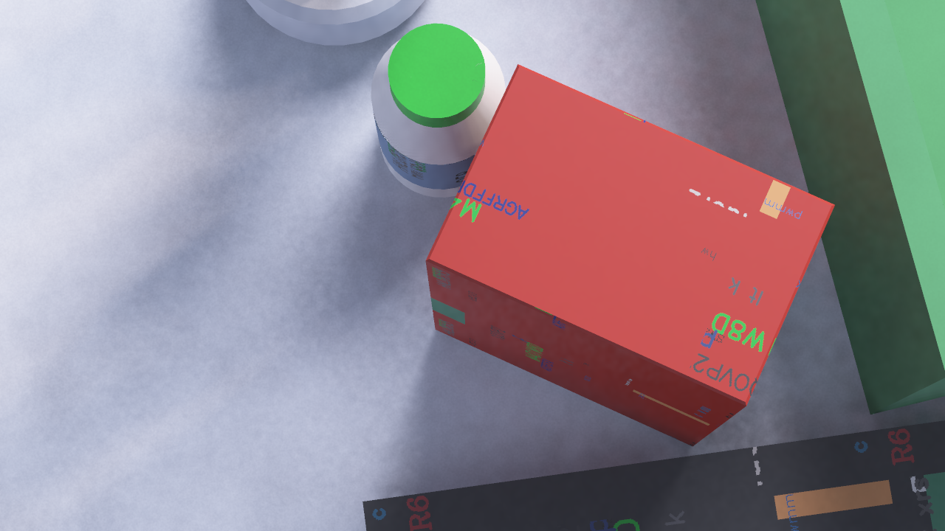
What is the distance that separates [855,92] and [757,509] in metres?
0.149

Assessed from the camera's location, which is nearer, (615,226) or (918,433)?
(615,226)

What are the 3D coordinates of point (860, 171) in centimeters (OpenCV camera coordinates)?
(12.0, -2.9, 65.8)

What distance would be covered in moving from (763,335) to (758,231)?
2.9 centimetres

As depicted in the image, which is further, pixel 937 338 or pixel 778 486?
pixel 778 486

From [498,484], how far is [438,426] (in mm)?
37

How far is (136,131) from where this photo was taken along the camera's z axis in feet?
2.453

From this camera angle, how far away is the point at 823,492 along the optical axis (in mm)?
705

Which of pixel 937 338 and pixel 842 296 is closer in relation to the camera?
pixel 937 338

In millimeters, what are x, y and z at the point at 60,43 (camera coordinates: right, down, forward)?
(-145, -78, 753)

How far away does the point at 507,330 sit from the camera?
653mm

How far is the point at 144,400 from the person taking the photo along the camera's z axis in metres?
0.733

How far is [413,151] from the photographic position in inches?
26.74

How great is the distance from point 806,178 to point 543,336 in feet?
0.504

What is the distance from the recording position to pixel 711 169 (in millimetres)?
594

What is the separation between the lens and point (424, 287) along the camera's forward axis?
739 mm

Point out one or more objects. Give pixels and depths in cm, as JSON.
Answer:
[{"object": "box", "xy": [620, 259], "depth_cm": 59.0}]

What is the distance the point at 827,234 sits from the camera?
0.729 meters
